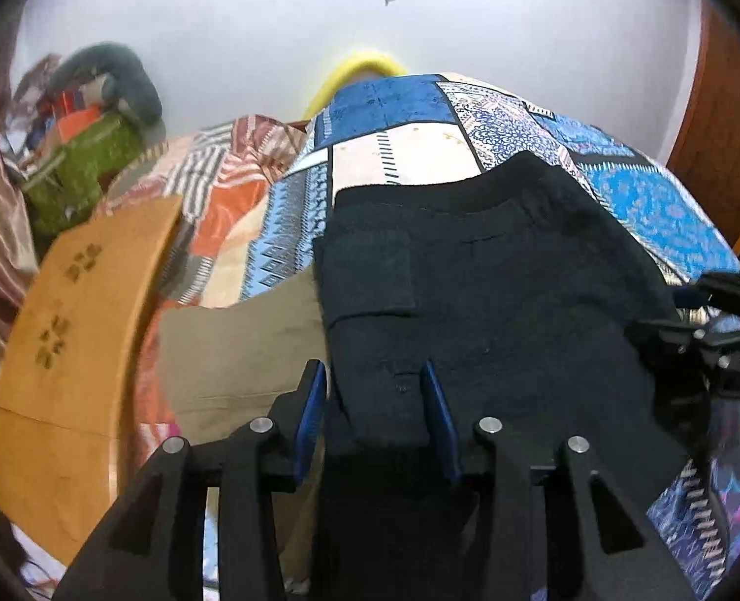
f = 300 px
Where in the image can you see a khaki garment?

column 239, row 349

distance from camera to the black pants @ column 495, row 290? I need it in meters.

Approximately 0.136 metres

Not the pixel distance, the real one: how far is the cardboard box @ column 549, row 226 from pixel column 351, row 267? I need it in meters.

Not in frame

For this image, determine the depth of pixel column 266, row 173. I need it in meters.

Approximately 0.523 metres

